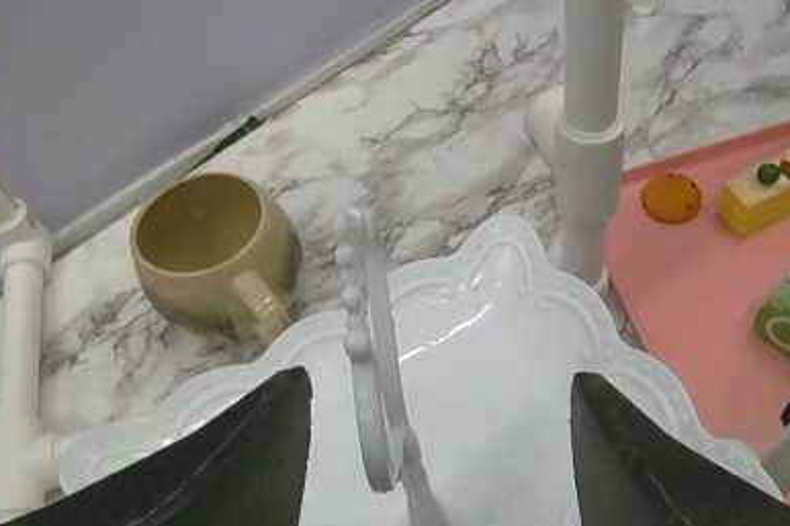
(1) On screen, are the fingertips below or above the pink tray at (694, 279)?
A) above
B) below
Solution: B
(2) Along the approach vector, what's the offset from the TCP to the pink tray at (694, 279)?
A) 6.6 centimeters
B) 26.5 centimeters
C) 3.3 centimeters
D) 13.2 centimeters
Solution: B
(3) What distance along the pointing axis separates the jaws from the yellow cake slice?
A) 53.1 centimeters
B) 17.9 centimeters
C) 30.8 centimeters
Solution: C
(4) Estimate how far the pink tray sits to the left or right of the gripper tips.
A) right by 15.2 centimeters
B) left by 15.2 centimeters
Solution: A
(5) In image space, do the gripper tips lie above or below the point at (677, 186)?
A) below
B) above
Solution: A
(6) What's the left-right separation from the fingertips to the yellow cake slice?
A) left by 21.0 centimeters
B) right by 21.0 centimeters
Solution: B
